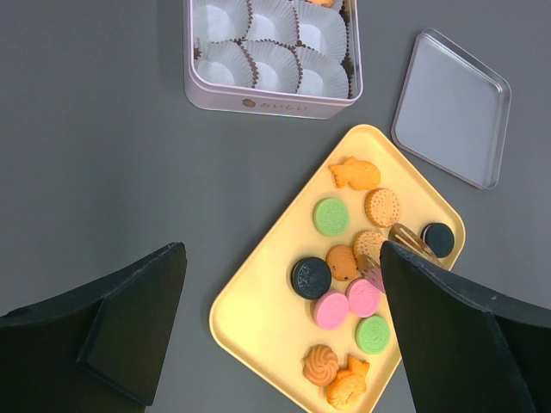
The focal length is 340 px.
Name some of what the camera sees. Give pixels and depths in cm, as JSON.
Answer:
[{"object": "dotted cookie", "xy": [370, 244], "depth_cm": 39.2}]

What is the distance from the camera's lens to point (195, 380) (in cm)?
32.6

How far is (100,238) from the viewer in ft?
1.019

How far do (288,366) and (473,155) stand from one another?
15.43 inches

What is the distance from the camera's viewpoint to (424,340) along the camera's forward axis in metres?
0.102

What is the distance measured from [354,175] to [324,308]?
156mm

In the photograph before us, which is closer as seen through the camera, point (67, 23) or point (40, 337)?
point (40, 337)

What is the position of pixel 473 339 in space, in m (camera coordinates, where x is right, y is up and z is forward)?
(0.044, -0.030, 0.075)

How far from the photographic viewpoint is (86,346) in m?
0.077

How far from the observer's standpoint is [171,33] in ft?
1.163

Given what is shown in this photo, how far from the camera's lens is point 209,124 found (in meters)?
0.359

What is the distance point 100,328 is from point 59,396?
0.016 m

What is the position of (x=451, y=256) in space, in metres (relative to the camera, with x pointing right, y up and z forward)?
(0.228, -0.066, 0.444)

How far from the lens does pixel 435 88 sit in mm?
478

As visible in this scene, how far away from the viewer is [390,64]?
1.489 feet

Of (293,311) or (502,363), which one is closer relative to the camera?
(502,363)

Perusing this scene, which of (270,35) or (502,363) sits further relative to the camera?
(270,35)
